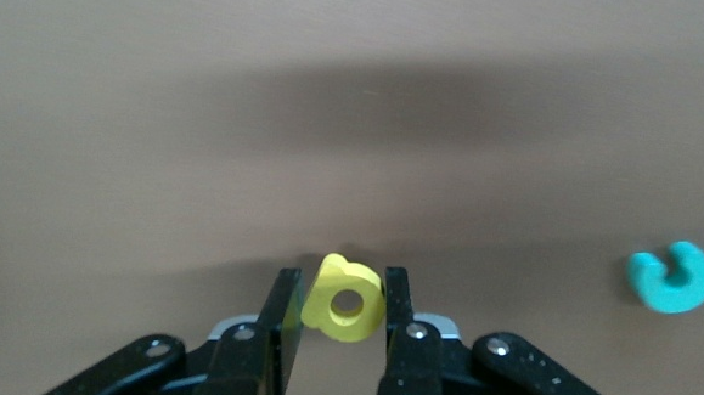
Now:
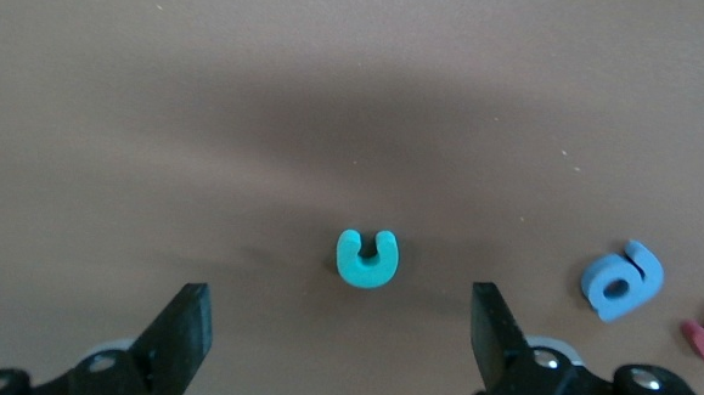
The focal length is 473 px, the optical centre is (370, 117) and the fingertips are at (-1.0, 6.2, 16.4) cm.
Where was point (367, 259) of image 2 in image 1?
[669, 280]
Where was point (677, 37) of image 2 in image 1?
out of view
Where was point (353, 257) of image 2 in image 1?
[658, 283]
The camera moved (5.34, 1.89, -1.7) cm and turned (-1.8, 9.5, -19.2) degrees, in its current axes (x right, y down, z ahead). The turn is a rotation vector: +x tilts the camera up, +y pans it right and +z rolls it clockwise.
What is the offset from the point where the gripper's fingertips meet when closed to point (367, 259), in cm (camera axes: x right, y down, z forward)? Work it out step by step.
Match in image 1: (669, 280)
Lens distortion: small
Corrected for the turn = (669, 280) rotated by (1.8, -9.5, 19.2) degrees = (508, 322)
Parallax in x = 508 - 367 = 141 px
Pixels from centre = 508 - 370 = 138 px
Depth = (focal length * move right - pixels from centre * move ahead) / parallax = (473 * 5.34 - 138 * (-1.7)) / 141 = (2525.82 - (-234.6)) / 141 = 2760.42 / 141 = 19.6 cm
Right of the camera = (x - centre x) * depth / focal length = (367 - 370) * 19.6 / 473 = -0.1 cm
Down from the camera = (y - centre y) * depth / focal length = (259 - 117) * 19.6 / 473 = 5.9 cm
From the fingertips = (right, down, depth) - fingertips = (-0.1, 5.9, 19.6) - (-1.0, 6.2, 16.4) = (0.9, -0.3, 3.2) cm
Would the fingertips close on that exact spot? no
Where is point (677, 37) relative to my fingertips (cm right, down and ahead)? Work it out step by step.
Match in image 1: out of view, so can't triangulate
Depth by eye ≈ 18.3 cm
Right of the camera = (x - centre x) * depth / focal length = (677 - 370) * 18.3 / 473 = 11.9 cm
Down from the camera = (y - centre y) * depth / focal length = (37 - 117) * 18.3 / 473 = -3.1 cm
From the fingertips = (right, down, depth) - fingertips = (11.9, -3.1, 18.3) - (-1.0, 6.2, 16.4) = (12.9, -9.3, 1.9) cm
Would the fingertips close on that exact spot? no
